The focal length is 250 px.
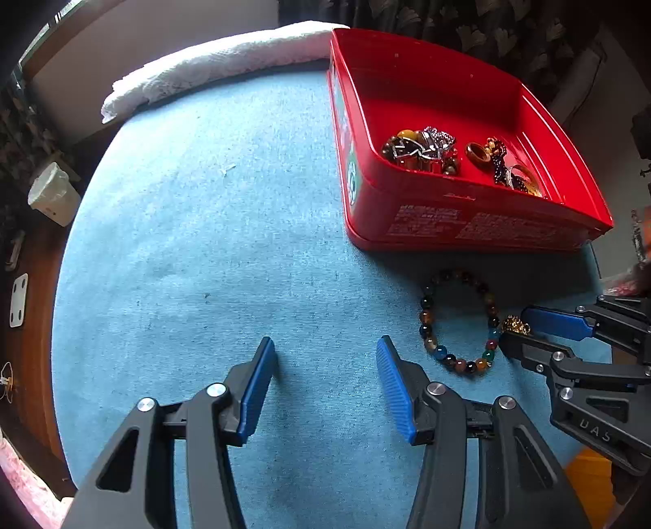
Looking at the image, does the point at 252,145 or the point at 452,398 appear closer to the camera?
the point at 452,398

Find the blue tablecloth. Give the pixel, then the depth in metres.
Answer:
(195,252), 0.140 metres

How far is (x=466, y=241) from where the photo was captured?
134 millimetres

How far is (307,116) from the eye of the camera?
18.8 cm

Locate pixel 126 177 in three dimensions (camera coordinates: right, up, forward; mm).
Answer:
(-181, 91, 161)

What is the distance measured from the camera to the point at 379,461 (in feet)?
0.349

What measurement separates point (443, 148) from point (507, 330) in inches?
5.45

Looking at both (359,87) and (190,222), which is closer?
(190,222)

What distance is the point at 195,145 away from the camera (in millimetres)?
172

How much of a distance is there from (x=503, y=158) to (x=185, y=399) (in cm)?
31.8

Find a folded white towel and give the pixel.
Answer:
(220, 69)

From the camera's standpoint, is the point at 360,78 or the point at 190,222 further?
the point at 360,78

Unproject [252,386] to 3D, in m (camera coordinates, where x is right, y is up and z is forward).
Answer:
(-0.025, -0.038, 0.078)

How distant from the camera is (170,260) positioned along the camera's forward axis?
13.8 centimetres

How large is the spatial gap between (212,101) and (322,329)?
0.831 feet

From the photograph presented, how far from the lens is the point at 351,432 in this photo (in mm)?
112

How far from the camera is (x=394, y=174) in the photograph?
0.086 metres

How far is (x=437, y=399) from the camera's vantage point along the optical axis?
6.9cm

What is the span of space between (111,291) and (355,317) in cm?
16.8
